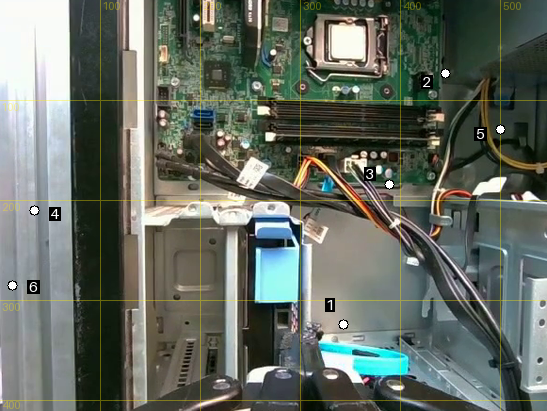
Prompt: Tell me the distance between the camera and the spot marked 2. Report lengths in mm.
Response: 334 mm

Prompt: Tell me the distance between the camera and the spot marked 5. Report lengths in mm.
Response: 350 mm

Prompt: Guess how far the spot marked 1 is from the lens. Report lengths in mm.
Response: 349 mm

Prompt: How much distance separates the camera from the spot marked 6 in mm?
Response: 308 mm

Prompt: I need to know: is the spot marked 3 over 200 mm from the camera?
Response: yes

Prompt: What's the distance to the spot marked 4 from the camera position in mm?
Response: 306 mm

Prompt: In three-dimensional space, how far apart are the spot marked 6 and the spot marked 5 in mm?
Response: 457 mm

